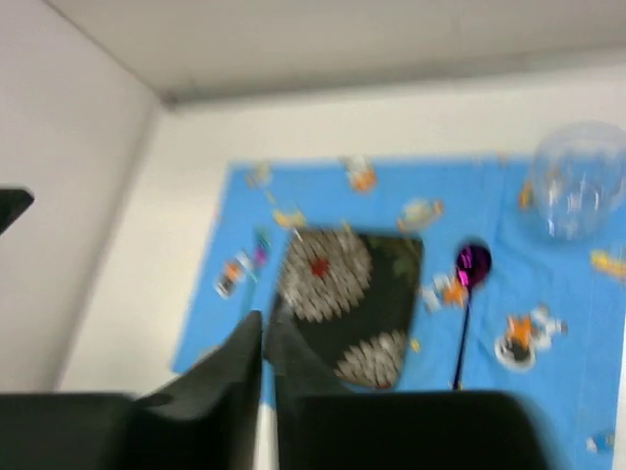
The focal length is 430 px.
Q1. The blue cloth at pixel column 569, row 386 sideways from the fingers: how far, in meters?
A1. right by 0.301

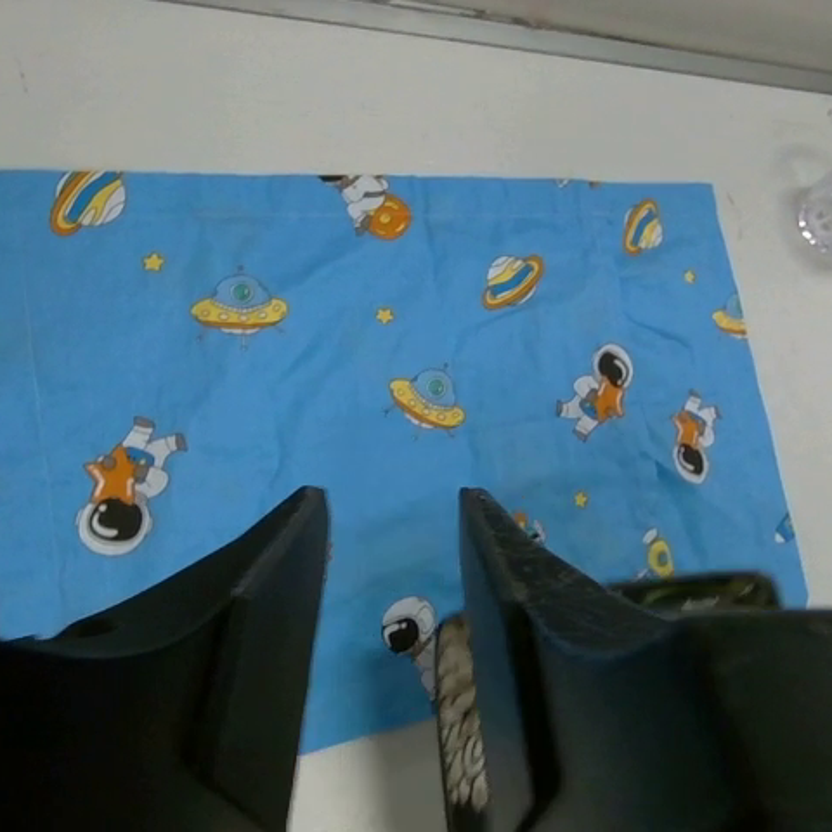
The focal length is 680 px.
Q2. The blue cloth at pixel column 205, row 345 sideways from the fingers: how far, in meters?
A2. left by 0.120

